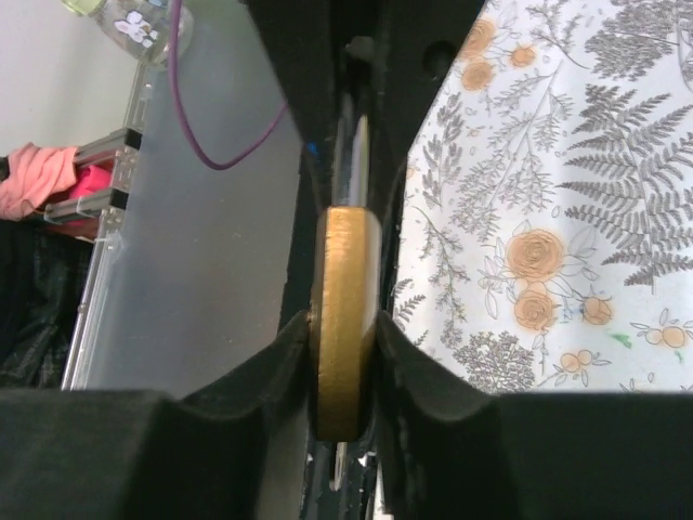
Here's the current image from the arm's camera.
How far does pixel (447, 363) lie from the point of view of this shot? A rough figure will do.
Close to 33 centimeters.
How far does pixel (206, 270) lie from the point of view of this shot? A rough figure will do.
Close to 54 centimeters.
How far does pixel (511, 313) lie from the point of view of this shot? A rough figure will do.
Close to 32 centimeters.
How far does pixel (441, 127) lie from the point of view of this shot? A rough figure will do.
Close to 39 centimeters.
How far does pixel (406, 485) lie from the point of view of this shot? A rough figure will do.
Close to 7 centimeters.
